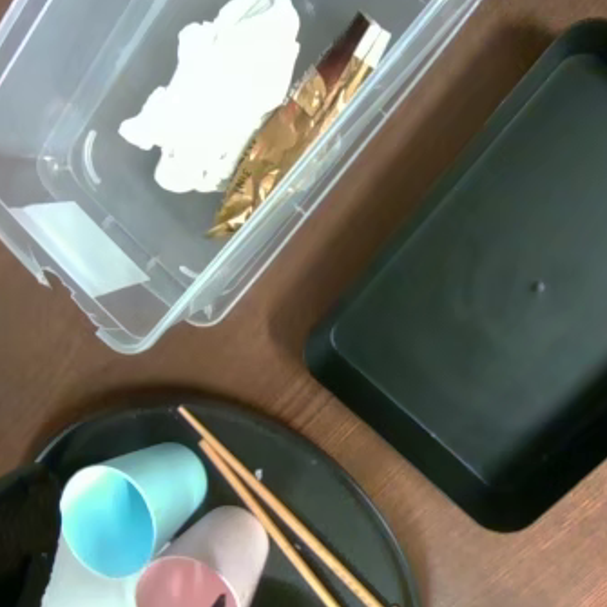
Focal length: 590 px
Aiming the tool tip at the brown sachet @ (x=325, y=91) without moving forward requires 7 mm to the left and 28 mm up.
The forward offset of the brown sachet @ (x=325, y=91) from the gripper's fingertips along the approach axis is 308 mm.
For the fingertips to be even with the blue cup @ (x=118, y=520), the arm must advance 236 mm.
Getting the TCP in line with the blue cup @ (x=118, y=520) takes 155 mm to the left and 257 mm down.
